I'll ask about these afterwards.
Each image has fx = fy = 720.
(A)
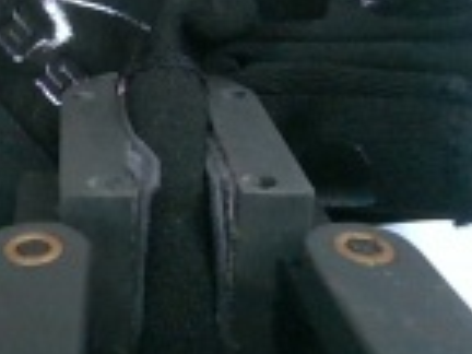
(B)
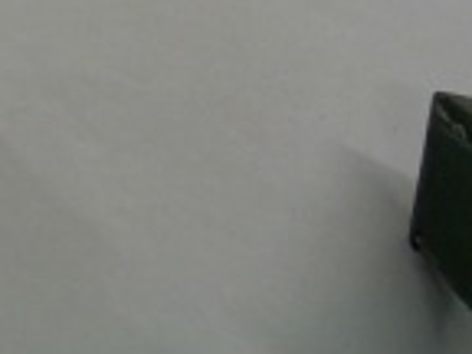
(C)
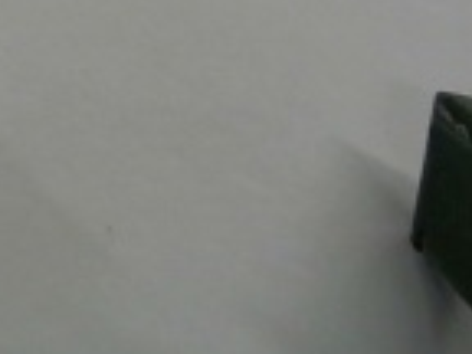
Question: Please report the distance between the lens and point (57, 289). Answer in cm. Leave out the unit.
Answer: 10.1

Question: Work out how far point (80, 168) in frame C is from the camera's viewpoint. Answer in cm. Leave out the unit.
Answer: 10.9

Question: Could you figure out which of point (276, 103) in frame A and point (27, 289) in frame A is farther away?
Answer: point (276, 103) in frame A

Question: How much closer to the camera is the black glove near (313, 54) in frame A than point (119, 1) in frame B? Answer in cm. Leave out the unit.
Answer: 2.4

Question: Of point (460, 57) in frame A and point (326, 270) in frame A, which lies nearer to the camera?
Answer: point (326, 270) in frame A

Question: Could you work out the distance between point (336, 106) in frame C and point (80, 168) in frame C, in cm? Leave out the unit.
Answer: 4.3

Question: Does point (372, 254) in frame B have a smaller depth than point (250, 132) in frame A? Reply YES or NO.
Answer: NO

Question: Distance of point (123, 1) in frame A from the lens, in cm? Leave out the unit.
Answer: 9.4

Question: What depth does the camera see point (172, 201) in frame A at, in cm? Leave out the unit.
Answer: 8.0

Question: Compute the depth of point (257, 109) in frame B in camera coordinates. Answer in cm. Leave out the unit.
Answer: 11.9

